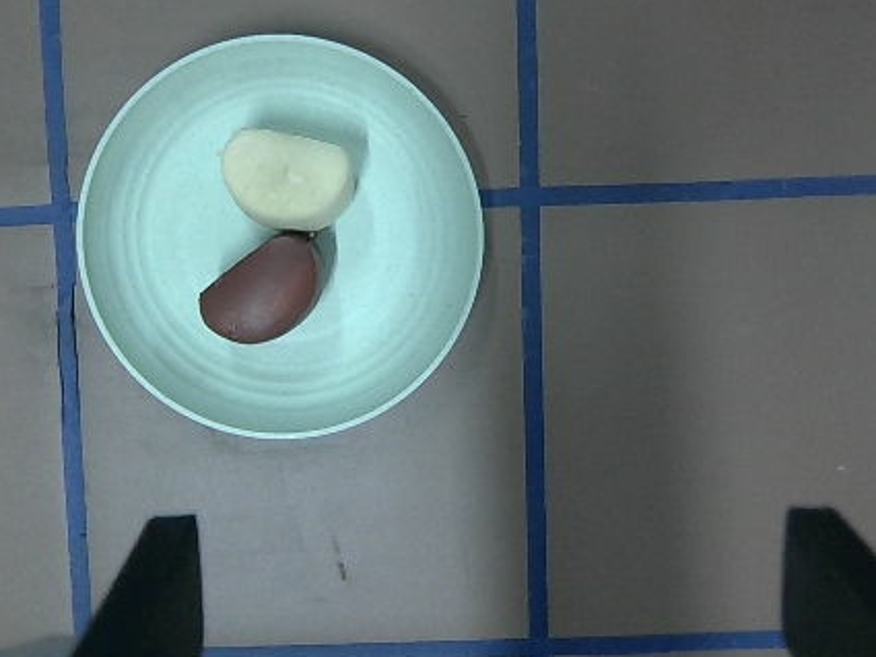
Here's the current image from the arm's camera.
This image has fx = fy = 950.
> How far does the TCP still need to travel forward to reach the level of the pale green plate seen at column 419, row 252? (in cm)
Around 33 centimeters to go.
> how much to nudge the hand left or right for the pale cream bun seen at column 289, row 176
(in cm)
That's 7 centimeters left.
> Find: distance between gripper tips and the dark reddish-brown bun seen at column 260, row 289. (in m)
I estimate 0.30 meters.
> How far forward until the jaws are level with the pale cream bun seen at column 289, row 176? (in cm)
Roughly 29 centimeters ahead of the tips.
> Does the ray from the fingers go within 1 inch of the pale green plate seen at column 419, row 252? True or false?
true
